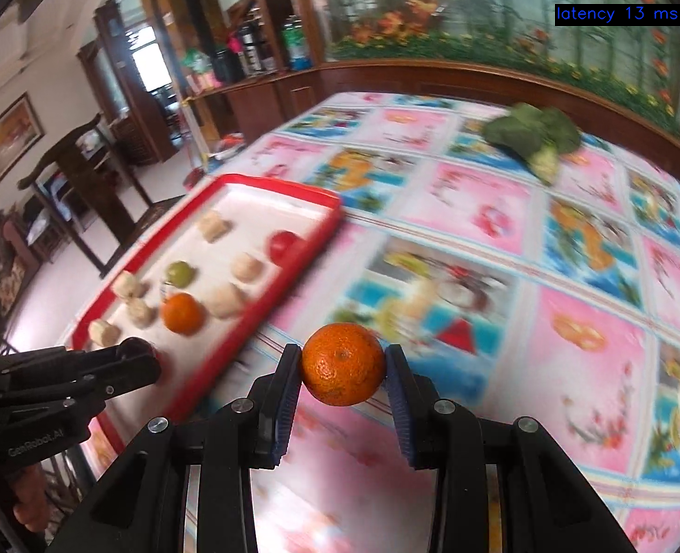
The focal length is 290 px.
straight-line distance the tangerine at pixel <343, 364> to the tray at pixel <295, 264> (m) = 0.128
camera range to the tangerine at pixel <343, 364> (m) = 0.106
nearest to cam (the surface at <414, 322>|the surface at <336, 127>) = surface at <414, 322>
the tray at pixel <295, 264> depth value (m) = 0.222
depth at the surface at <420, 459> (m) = 0.064
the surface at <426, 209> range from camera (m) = 0.270
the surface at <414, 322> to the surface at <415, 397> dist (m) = 0.118
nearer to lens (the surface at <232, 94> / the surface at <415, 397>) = surface at <415, 397>
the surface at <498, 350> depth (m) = 0.169
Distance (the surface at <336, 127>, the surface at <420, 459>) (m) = 0.484
